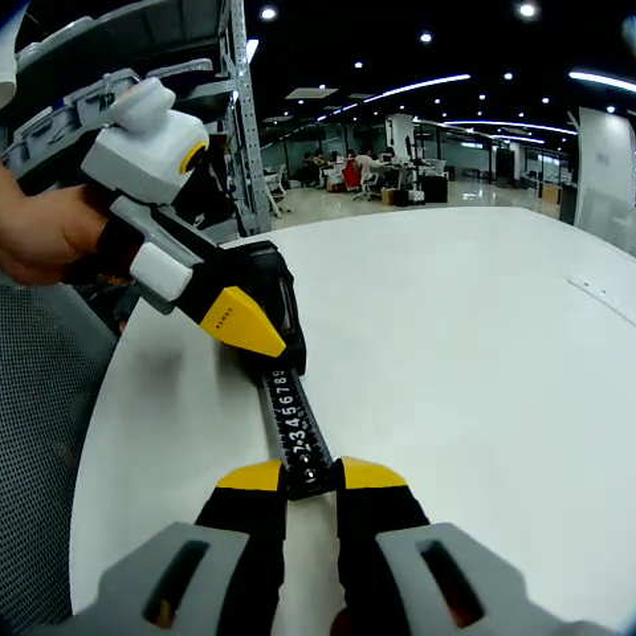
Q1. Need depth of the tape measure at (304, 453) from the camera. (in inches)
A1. 4.9 in

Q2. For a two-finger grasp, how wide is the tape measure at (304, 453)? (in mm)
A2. 23 mm

